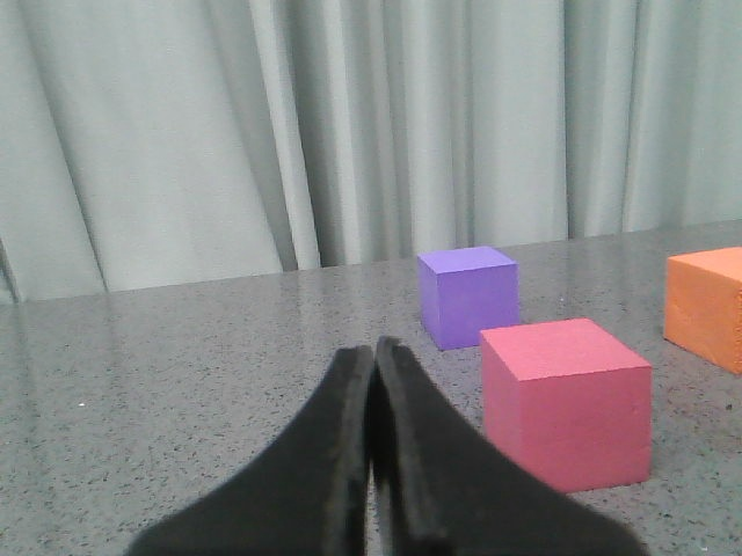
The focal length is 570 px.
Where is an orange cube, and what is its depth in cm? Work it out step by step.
Position in the image: (704, 278)
Opposite edges: (703, 251), (703, 357)
Size in pixels = 357 - 251 = 106 px
Physical size: about 7.0 cm
Depth = focal length * physical size / size in pixels = 570 * 7.0 / 106 = 37.6 cm
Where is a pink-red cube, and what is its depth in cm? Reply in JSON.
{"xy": [568, 393], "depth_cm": 24.7}
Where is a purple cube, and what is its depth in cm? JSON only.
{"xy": [467, 284], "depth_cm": 41.0}
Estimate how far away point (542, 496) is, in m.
0.07
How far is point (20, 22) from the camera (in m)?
0.57
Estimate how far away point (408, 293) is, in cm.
55.4
